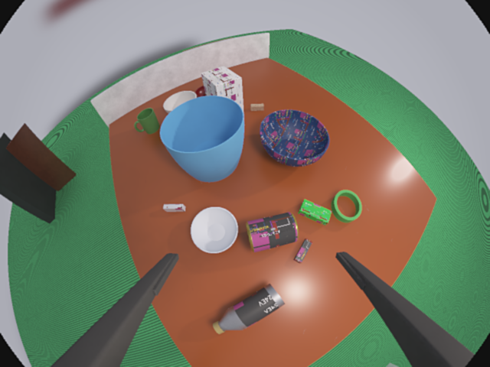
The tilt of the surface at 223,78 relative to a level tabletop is 0 degrees.
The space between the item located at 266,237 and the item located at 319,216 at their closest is 33 millimetres.
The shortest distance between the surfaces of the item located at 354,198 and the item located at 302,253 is 104 millimetres.
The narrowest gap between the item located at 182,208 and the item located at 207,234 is 51 millimetres.
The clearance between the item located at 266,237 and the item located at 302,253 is 25 millimetres.
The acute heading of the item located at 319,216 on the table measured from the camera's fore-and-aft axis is 58 degrees.
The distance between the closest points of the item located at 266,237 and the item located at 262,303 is 79 millimetres.
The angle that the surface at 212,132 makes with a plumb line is 14 degrees.
